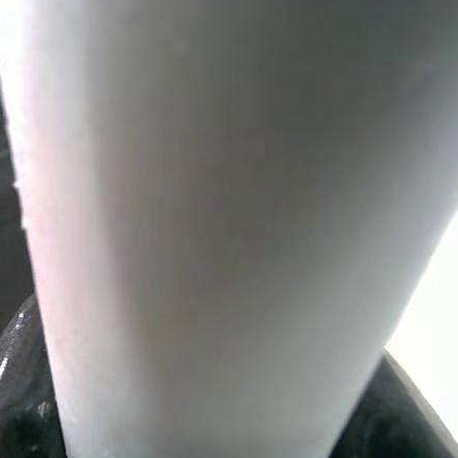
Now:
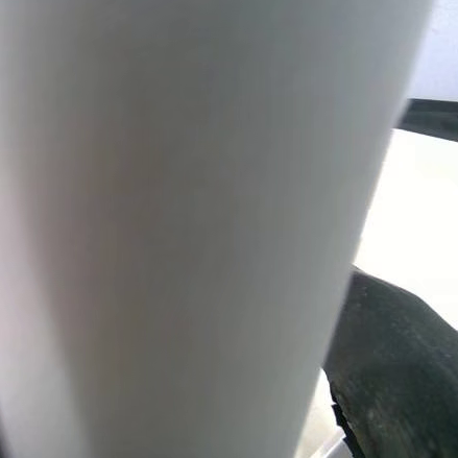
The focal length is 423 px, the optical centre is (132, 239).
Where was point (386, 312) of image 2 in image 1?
on the gripper
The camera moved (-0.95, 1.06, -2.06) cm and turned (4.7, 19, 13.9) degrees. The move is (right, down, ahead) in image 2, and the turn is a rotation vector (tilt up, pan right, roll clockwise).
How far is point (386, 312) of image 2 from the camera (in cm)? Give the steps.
Match in image 1: it moves with the camera, so can't triangulate
Depth ≈ 6.7 cm
